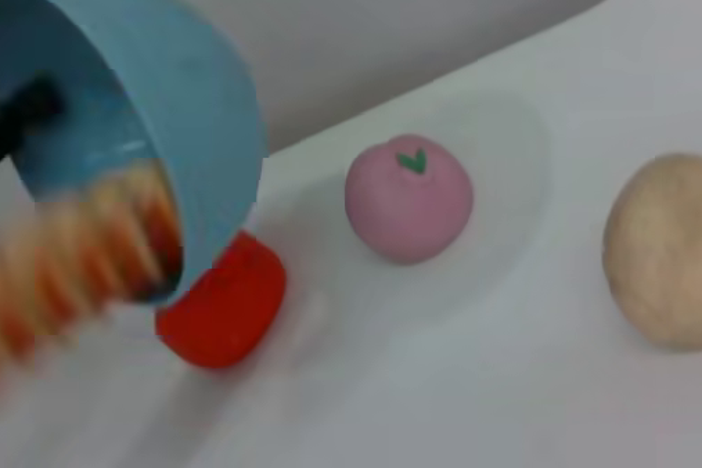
Operator: How far should the jaws open to grab the pink fruit?
Robot: roughly 6.9 cm
Operator: Checking: how far is the pink fruit from my camera right now?
Robot: roughly 42.9 cm
